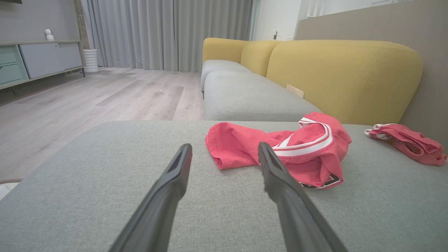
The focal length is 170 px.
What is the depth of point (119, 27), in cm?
316.8
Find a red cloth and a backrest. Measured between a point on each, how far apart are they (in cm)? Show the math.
Red cloth: at (310, 149), depth ≈ 28.0 cm
Backrest: at (357, 76), depth ≈ 70.8 cm
Difference in the image plane ≈ 50.4 cm
Depth difference = 70.8 - 28.0 = 42.8 cm
Total distance = sqrt(difference in the image plane^2 + depth difference^2) = sqrt(50.4^2 + 42.8^2) = 66.1 cm
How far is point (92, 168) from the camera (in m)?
0.30
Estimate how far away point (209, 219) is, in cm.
23.2
